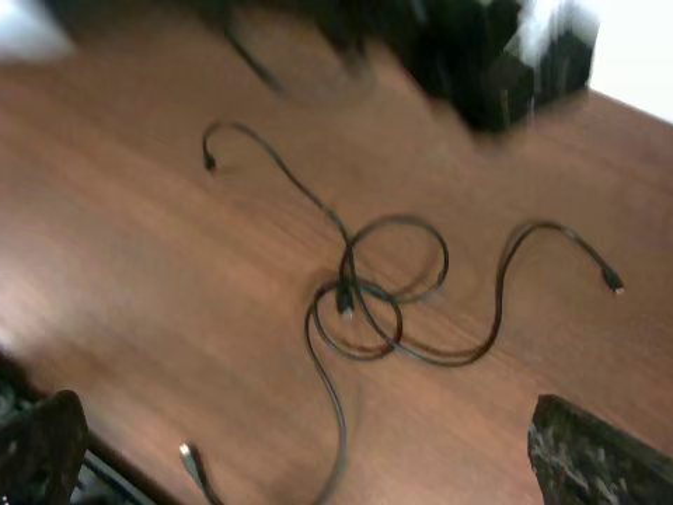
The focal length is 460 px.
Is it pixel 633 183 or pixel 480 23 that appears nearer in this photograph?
pixel 480 23

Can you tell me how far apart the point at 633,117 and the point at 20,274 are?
85.4cm

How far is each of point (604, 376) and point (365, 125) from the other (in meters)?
0.429

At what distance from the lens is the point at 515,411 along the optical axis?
1.674 feet

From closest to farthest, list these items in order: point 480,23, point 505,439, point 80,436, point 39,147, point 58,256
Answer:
point 80,436 → point 480,23 → point 505,439 → point 58,256 → point 39,147

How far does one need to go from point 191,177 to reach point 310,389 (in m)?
0.321

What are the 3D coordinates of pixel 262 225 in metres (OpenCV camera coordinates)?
(-0.096, -0.035, 0.584)

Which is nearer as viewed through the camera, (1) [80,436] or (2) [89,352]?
(1) [80,436]

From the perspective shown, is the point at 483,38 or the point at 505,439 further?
the point at 505,439

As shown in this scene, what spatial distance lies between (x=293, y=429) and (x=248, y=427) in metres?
0.050

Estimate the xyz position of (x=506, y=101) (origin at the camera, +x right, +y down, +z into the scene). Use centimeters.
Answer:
(8.8, -7.8, 24.1)

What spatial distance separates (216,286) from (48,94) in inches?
16.23

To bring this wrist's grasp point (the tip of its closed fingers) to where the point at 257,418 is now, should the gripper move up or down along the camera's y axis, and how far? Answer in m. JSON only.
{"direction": "down", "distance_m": 0.150}

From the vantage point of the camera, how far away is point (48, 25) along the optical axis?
0.147 m

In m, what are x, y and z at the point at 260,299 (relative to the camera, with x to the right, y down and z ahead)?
(-0.093, 0.057, 0.549)

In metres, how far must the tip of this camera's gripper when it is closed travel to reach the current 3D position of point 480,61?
0.204

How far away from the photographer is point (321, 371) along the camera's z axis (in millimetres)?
518

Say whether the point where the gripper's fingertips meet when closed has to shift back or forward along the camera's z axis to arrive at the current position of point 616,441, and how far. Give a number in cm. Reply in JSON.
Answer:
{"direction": "back", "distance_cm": 2.1}

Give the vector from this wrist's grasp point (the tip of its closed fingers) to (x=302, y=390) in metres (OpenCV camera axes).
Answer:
(-0.034, 0.121, 0.417)

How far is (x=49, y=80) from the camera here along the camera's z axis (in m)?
0.664

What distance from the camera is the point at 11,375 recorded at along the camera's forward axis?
20.01 inches

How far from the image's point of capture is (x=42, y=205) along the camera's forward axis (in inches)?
23.15

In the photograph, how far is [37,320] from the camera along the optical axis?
20.96 inches

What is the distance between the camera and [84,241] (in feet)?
1.870

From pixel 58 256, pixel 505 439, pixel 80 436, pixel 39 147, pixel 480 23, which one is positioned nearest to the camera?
pixel 80 436

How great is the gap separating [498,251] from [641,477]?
53.7cm

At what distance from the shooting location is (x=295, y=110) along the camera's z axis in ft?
2.138
